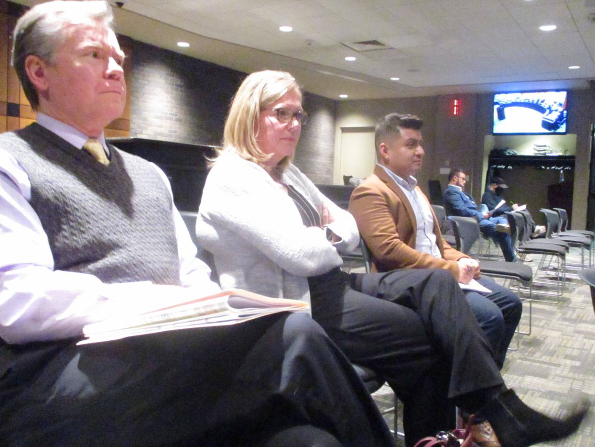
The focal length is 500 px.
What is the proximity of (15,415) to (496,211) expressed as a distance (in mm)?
6805

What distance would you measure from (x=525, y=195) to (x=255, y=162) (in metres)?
10.7

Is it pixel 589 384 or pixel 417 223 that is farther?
pixel 589 384

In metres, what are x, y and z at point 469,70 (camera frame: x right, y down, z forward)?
(2.96, -2.64, 8.60)

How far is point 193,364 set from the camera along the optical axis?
0.80m

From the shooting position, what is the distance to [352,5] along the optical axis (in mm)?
5641

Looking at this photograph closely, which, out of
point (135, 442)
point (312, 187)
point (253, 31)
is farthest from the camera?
point (253, 31)

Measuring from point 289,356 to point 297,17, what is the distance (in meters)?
5.94

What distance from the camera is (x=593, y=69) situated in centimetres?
829

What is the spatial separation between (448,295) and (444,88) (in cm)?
965

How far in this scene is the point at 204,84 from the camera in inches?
325

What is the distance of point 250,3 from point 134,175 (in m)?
5.08

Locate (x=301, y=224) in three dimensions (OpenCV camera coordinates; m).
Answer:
(0.01, 0.00, 1.41)

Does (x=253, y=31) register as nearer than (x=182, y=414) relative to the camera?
No

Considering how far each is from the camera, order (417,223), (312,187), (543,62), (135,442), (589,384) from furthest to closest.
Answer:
(543,62) > (589,384) > (417,223) > (312,187) > (135,442)

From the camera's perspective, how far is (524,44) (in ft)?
22.7

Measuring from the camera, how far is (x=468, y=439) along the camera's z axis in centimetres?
136

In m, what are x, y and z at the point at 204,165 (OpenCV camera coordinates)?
(-0.43, -0.27, 2.31)

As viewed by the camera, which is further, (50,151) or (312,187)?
(312,187)

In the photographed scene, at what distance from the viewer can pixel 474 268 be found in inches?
78.8

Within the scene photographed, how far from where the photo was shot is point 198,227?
1.39 metres

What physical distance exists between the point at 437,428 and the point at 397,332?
0.31 m

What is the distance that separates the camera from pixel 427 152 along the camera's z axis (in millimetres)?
11170
